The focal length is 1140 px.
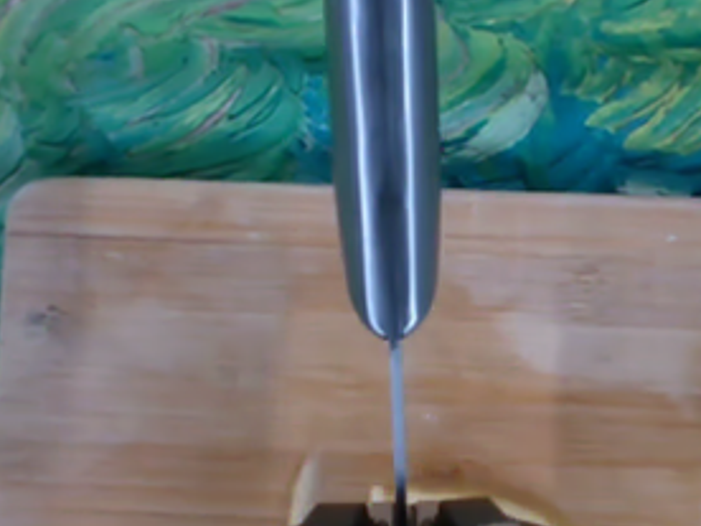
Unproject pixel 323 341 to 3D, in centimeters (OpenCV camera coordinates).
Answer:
(-0.6, 2.0, 34.9)

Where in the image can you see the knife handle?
(384, 44)

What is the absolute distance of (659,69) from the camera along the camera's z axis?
1.168 feet

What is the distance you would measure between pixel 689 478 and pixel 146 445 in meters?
0.14

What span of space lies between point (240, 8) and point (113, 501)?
137 millimetres

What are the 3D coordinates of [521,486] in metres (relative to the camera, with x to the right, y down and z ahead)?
(0.045, 0.057, 0.343)

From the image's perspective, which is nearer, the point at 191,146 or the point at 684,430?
the point at 684,430

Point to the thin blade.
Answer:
(397,407)

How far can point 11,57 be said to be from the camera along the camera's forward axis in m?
0.38

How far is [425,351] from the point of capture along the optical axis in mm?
347

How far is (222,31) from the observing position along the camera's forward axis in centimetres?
37.1

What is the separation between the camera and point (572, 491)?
342mm

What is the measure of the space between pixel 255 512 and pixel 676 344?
117mm

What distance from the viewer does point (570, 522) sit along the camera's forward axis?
1.118 ft

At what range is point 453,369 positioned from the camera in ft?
1.14

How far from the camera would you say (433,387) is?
34.6 cm

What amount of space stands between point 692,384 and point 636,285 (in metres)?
0.03
